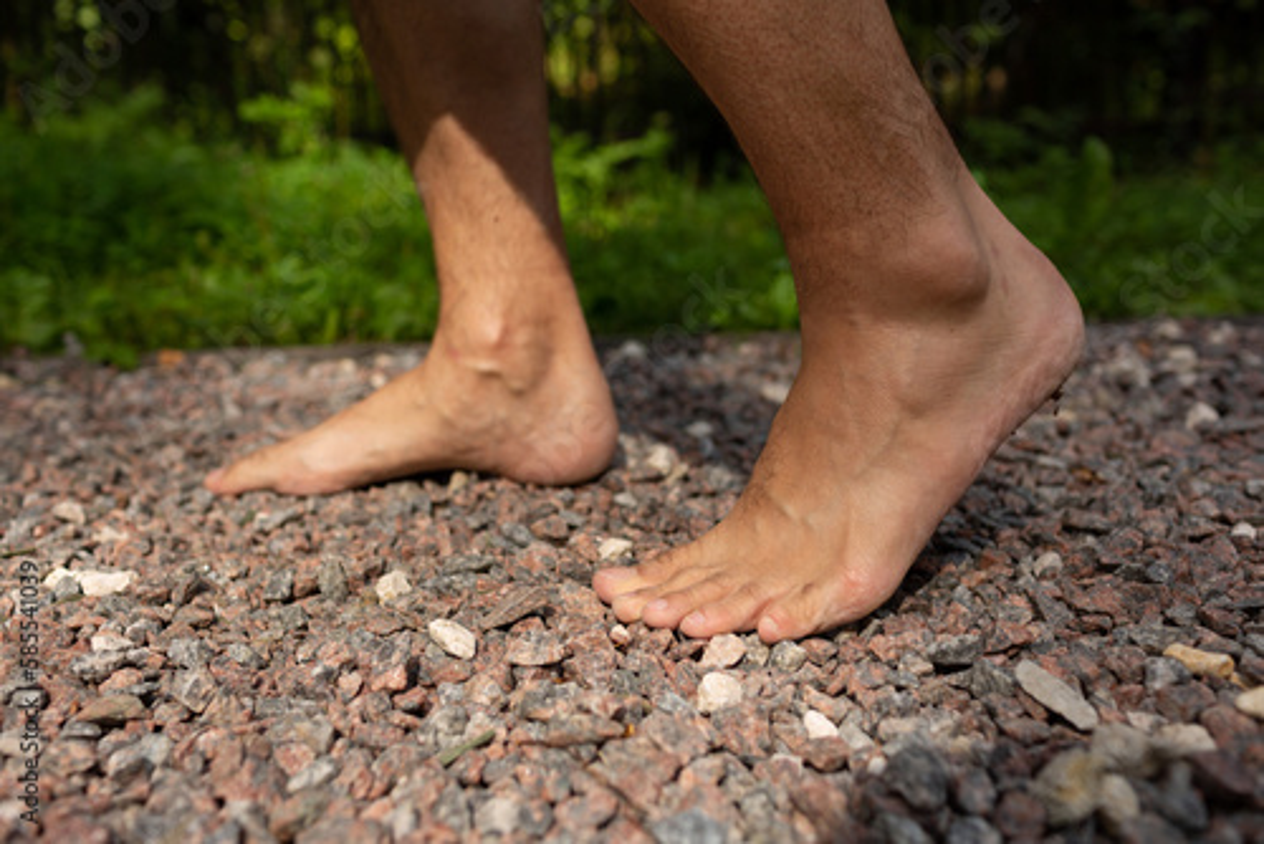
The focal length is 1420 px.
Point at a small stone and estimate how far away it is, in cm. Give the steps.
Position in the image: (1055, 696)
Endpoints: (1020, 665), (1095, 726)
Size in the image = sqrt((1095 - 1020)**2 + (726 - 665)**2) = 97 px
True size ~ 4.3 cm
Distance = focal length * true size / size in the image = 1420 * 4.3 / 97 = 62.9 cm
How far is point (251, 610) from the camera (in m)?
0.735
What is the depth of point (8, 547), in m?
0.794
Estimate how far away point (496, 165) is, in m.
0.842
